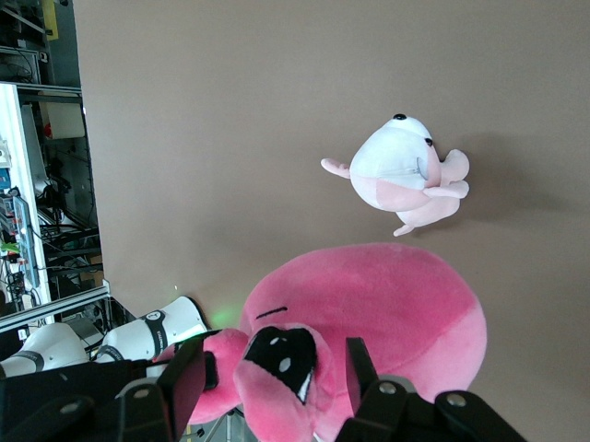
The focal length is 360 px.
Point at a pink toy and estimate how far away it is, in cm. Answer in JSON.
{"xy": [396, 172], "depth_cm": 38.4}
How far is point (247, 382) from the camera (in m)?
0.137
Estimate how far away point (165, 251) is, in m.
1.106
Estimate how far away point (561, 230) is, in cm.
43.5
